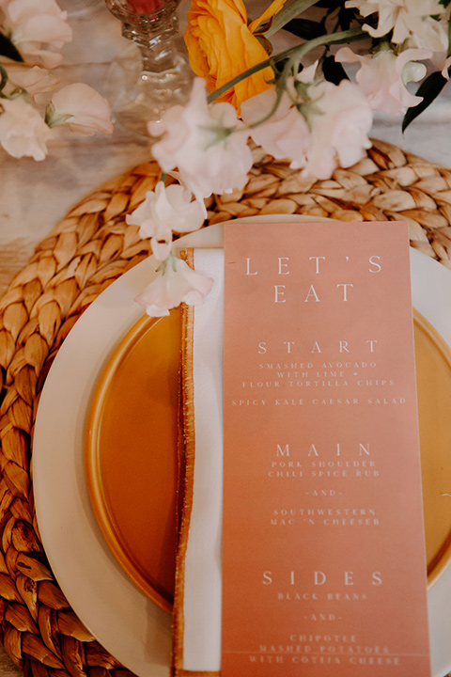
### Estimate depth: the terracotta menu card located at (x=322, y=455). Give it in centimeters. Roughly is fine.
roughly 42 centimeters

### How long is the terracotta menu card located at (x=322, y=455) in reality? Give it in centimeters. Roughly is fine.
roughly 24 centimeters

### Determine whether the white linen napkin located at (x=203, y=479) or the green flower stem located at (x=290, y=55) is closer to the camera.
the green flower stem

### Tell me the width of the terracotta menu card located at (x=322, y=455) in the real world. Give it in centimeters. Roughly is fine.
roughly 10 centimeters

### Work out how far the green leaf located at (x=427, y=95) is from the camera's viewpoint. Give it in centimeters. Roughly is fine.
roughly 44 centimeters

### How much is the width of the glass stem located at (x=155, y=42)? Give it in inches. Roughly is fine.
roughly 1 inch

